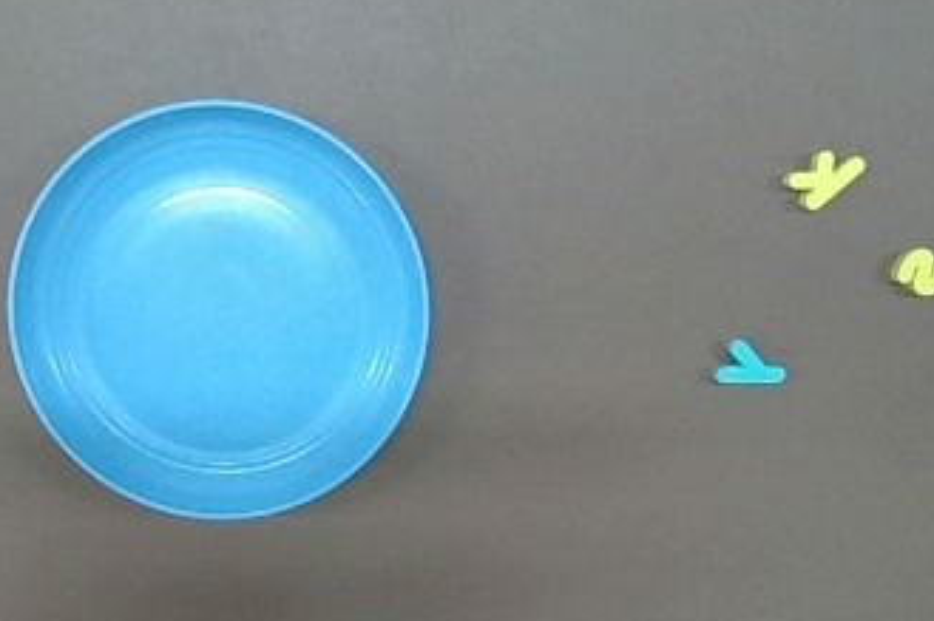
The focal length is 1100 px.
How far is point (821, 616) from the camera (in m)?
0.58
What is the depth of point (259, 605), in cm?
57.2
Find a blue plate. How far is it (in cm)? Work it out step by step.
Pixel: (217, 287)
Opposite edges: (7, 310), (427, 310)
Apparent size = 427 - 7 = 420 px
True size ≈ 19.7 cm
Distance from the camera = focal length × true size / apparent size = 1100 × 19.7 / 420 = 51.6 cm
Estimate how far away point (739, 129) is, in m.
0.53
